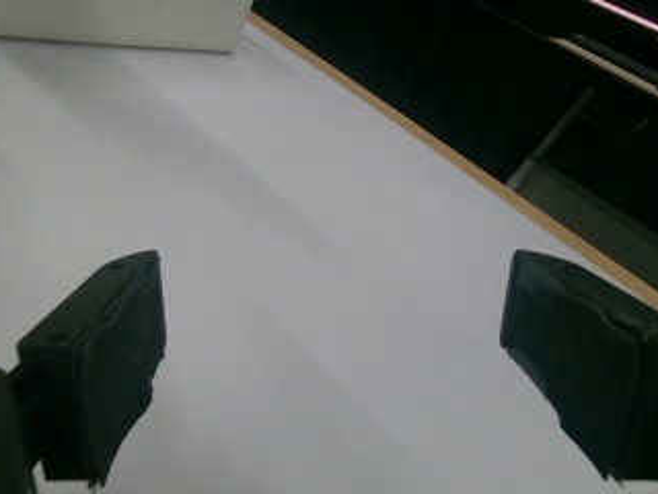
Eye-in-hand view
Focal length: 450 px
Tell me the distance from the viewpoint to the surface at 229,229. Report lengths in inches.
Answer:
9.7 in.
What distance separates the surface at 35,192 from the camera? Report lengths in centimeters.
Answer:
20.5 cm.
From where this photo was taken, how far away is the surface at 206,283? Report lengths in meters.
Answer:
0.210 m.
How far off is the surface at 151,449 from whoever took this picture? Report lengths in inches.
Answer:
5.7 in.
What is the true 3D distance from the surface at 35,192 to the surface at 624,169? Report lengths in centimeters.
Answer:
192.3 cm.
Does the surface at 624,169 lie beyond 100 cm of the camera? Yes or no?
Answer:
Yes.
